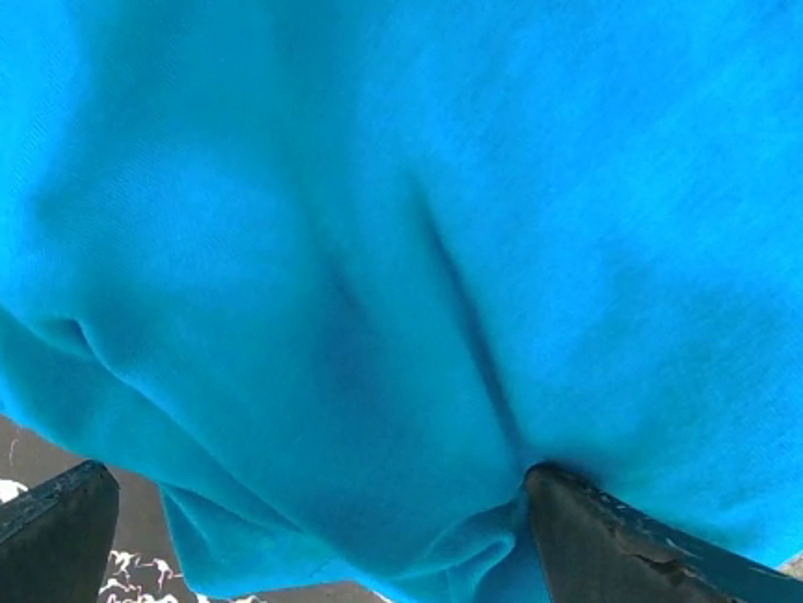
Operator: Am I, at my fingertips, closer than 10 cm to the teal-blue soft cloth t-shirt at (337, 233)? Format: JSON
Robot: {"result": true}
